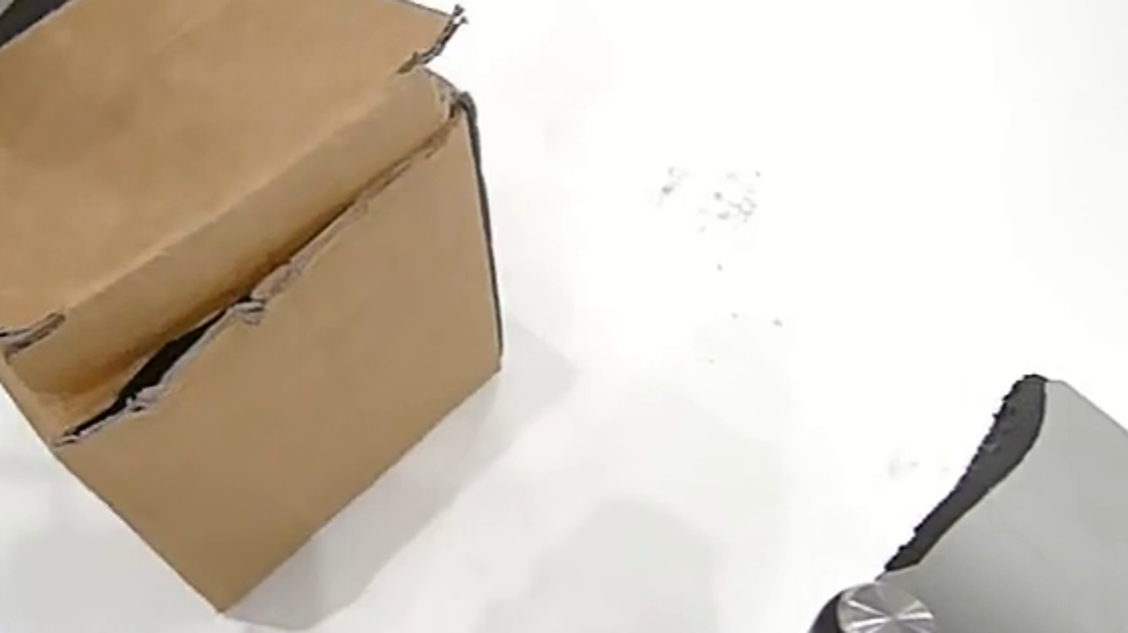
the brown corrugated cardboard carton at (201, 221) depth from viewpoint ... 13.1 centimetres.
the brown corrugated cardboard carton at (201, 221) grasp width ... 7.5 centimetres.
